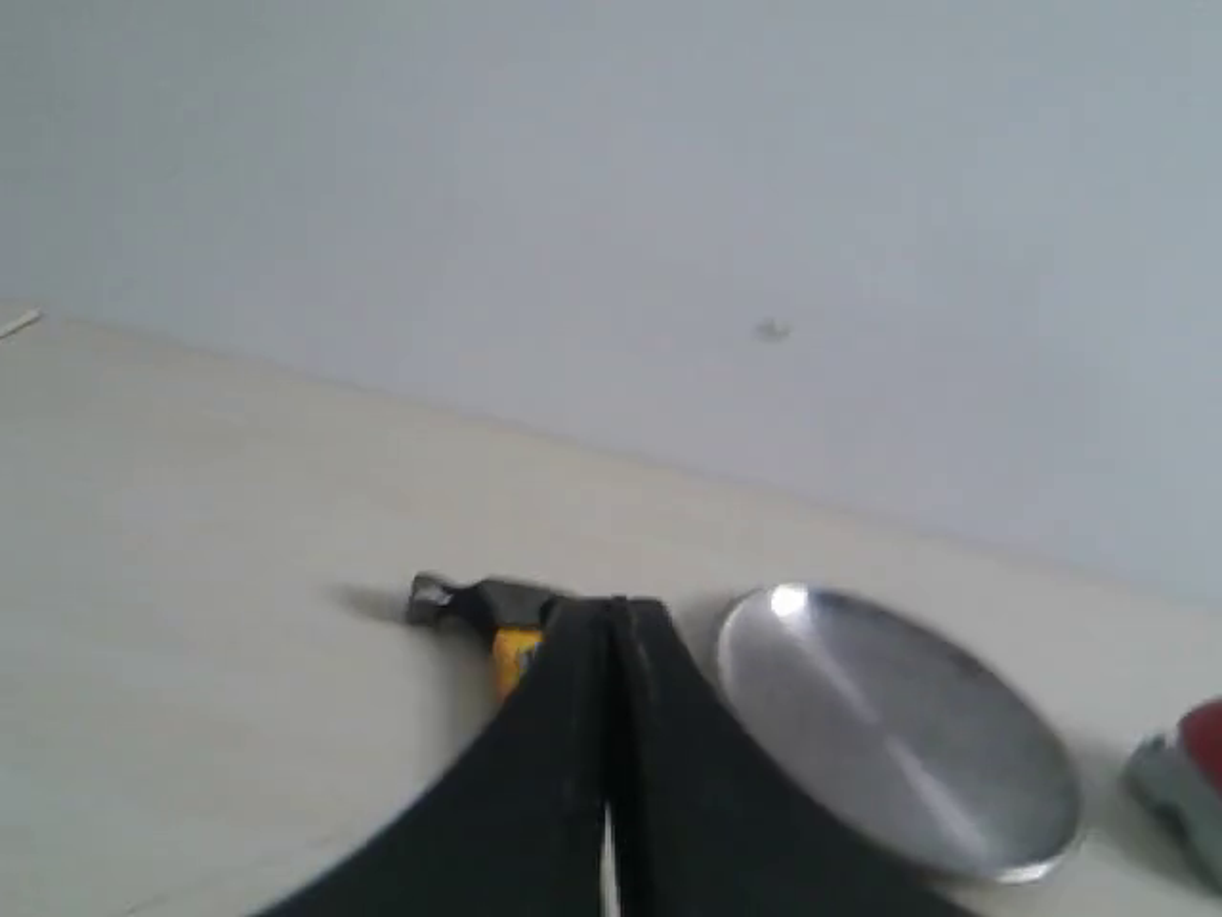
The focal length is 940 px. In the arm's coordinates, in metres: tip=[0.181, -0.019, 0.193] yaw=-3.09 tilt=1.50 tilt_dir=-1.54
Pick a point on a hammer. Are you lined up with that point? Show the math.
Hammer: at (506, 612)
Going straight down, the gripper lands: below the picture
Offset right in the picture ≈ 0.005 m
Offset up in the picture ≈ 0.296 m
Picture right, in the arm's axes = (cos(yaw), sin(yaw)) = (cos(-3.09), sin(-3.09)) = (-0.999, -0.052)
Picture up, in the arm's axes = (-sin(yaw), cos(yaw)) = (0.052, -0.999)
Move = offset right × picture right + offset up × picture up = 0.005 × (-0.999, -0.052) + 0.296 × (0.052, -0.999) = (0.010, -0.296) m
Target = tip + move = (0.181, -0.019) + (0.010, -0.296) = (0.191, -0.315) m
Distance to move = √(0.010² + (-0.296)²) = 0.296 m
Lined up (within 0.02 m)? 0.296 ≥ 0.02, so no
